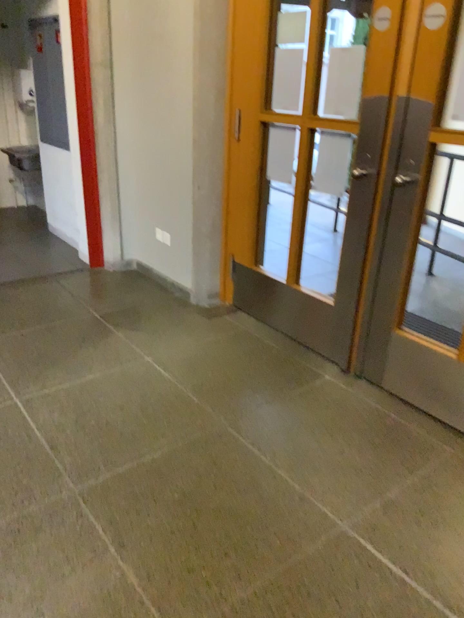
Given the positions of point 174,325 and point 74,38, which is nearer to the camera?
point 174,325

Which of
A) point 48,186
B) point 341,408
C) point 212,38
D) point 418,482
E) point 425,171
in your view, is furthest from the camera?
point 48,186

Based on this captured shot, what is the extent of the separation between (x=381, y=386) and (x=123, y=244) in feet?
7.68

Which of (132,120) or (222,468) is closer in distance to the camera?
(222,468)

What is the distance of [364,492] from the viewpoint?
1902mm

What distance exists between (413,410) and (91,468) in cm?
145

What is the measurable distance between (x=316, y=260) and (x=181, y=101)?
173 centimetres

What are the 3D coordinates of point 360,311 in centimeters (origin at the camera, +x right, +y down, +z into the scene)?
(64, 5, 256)

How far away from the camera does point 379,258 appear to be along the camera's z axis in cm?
238

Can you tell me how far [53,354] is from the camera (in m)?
2.75

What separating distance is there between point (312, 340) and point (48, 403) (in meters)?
1.41

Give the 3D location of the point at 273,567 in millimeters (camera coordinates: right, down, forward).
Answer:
(130, 821, 1592)

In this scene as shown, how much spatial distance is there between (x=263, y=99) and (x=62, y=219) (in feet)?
8.28

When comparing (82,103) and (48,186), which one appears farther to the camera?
(48,186)

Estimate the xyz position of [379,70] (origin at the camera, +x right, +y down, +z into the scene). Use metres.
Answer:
(0.63, -0.98, 2.18)

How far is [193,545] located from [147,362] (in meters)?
1.20

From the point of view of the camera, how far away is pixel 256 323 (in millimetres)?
3242

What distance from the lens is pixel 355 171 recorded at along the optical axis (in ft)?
7.89

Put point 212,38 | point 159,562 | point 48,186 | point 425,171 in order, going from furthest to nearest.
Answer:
point 48,186, point 212,38, point 425,171, point 159,562

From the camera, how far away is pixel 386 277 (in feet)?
7.75

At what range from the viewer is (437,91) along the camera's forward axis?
2.01 metres

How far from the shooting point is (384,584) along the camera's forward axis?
1550 millimetres

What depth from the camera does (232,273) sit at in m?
3.35
